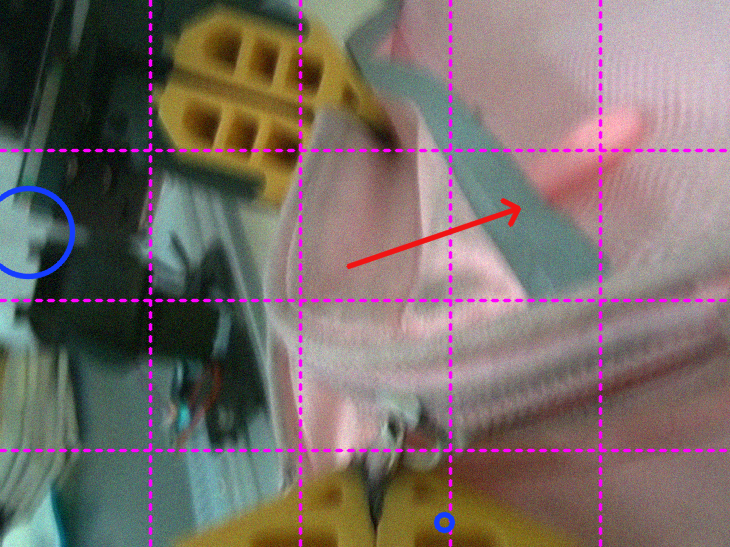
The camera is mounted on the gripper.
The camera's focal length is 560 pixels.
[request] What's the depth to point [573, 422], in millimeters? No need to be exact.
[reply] 86 mm
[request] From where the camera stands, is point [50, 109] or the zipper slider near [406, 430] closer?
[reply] The zipper slider near [406, 430]
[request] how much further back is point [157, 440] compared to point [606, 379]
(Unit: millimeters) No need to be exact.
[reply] 466 mm
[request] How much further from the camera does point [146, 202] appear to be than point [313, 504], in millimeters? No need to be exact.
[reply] 123 mm
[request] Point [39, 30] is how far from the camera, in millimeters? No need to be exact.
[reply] 150 mm
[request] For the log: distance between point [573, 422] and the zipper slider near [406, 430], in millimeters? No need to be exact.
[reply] 26 mm
